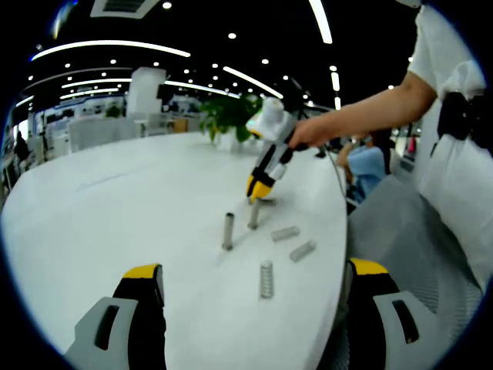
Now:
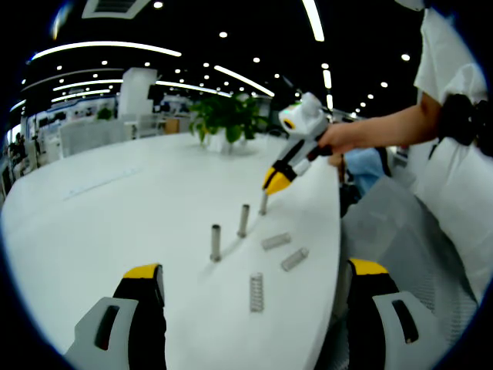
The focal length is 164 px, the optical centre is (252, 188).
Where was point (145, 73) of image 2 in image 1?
[154, 73]
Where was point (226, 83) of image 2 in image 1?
[234, 84]
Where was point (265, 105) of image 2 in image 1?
hidden
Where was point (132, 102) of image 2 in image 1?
[140, 101]
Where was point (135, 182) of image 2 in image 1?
[147, 176]
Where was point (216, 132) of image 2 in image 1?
[226, 131]
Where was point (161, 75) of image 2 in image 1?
[170, 75]
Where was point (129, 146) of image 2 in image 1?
[137, 143]
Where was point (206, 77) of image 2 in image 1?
[215, 78]
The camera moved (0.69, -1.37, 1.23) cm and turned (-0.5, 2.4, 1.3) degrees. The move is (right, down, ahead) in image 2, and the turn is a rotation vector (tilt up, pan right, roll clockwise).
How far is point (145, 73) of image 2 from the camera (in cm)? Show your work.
Match in image 1: (154, 73)
Lens distortion: too large to triangulate
Depth by eye: about 356.3 cm
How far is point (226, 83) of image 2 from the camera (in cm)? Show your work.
Match in image 1: (234, 84)
Lens distortion: too large to triangulate
Depth by eye: about 529.9 cm
